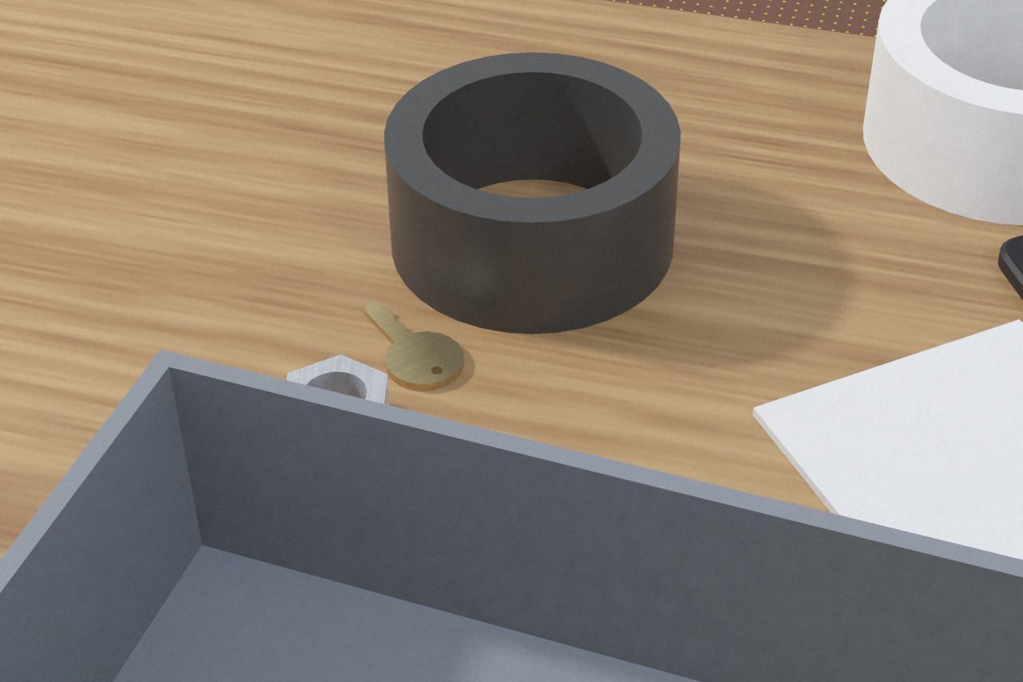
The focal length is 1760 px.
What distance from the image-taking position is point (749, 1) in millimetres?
2065

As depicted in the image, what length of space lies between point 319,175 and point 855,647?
1.002 ft

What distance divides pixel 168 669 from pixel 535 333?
0.178m

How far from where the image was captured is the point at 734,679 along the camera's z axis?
1.573 ft

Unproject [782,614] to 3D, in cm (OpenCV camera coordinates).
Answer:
(7.0, 7.1, 45.6)

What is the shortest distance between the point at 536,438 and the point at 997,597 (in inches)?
7.00

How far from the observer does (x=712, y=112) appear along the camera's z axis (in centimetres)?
70.0

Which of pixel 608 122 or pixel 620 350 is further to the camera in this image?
pixel 608 122

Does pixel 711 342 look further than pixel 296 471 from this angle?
Yes

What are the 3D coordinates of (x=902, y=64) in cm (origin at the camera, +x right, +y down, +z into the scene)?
(14.2, -10.0, 63.7)

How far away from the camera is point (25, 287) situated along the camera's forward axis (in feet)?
2.038

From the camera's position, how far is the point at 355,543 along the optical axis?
0.499m

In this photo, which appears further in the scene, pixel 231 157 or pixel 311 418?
pixel 231 157

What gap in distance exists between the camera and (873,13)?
2.042 meters

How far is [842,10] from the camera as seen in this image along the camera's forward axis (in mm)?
2047

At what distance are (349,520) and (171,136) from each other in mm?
253

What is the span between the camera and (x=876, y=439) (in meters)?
0.555
